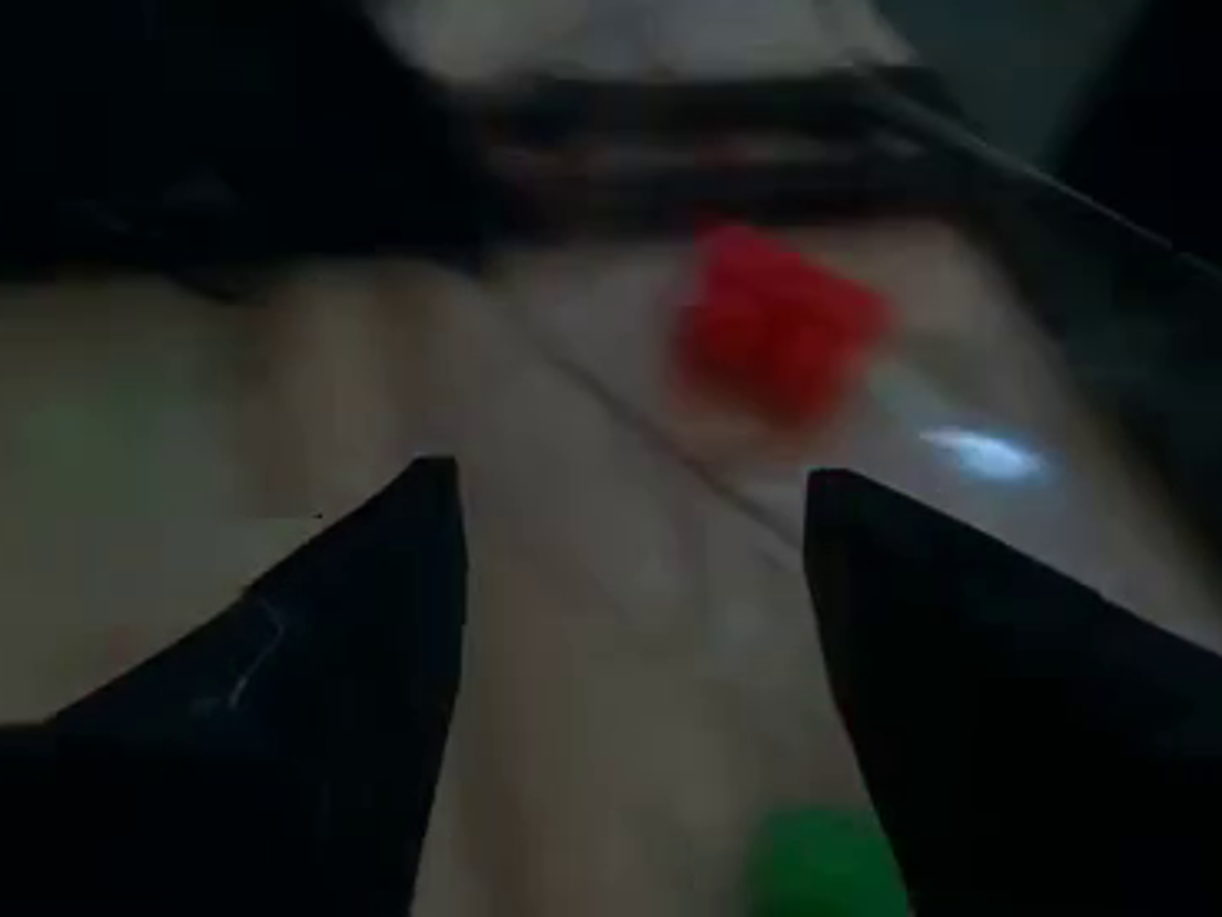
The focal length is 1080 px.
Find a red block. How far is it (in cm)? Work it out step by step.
Location: (782, 320)
Edges: (699, 289), (859, 371)
Span in pixels = √((859 - 699)² + (371 - 289)²) = 180 px
Real span ≈ 5.4 cm
Depth = focal length · real span / span in pixels = 1080 · 5.4 / 180 = 32.4 cm
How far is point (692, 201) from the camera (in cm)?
39.0
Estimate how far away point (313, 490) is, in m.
0.29
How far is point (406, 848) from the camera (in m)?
0.08
